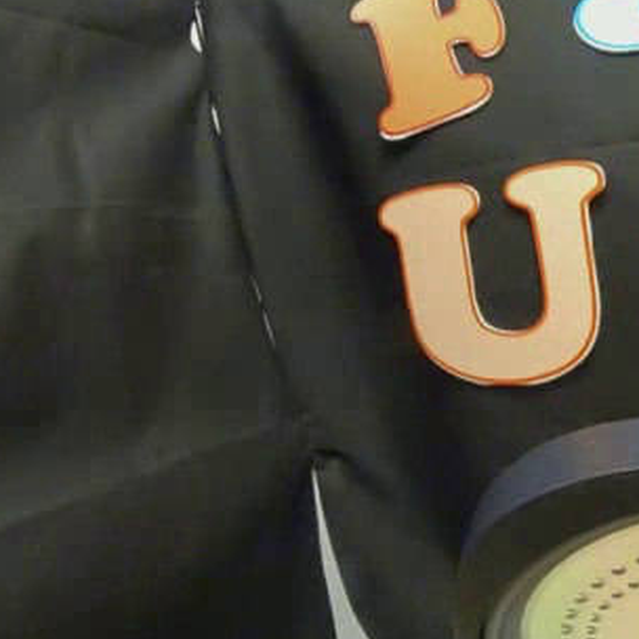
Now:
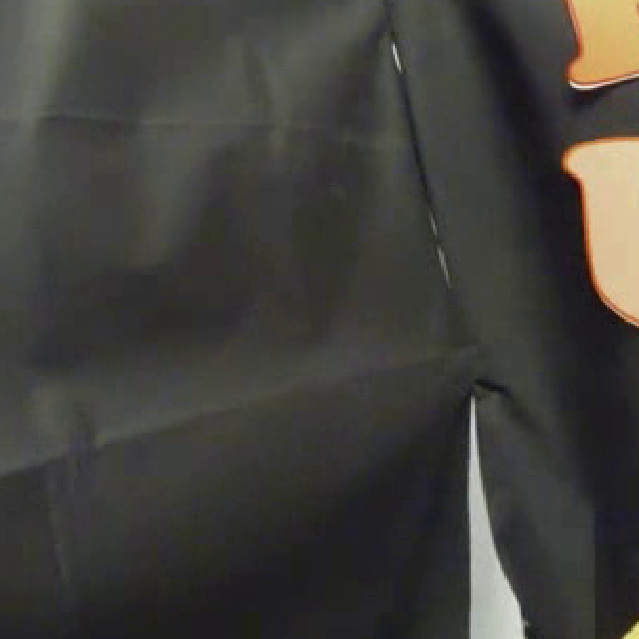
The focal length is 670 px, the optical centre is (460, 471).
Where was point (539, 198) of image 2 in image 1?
[362, 254]
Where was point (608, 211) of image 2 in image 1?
[425, 263]
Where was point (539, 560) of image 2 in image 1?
[402, 619]
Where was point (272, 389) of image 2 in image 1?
[97, 479]
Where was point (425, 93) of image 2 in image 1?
[245, 155]
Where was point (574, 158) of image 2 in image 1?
[389, 212]
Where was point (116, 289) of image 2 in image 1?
out of view
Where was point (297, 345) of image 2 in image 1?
[120, 430]
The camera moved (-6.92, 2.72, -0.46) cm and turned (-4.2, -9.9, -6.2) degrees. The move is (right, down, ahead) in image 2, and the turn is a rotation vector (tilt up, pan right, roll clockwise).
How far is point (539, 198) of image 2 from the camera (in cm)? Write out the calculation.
Same point in image 1: (362, 254)
Lens distortion: too large to triangulate
Estimated depth ≈ 98.4 cm
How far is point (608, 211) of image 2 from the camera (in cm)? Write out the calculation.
Same point in image 1: (425, 263)
Lens distortion: too large to triangulate
Estimated depth ≈ 88.0 cm
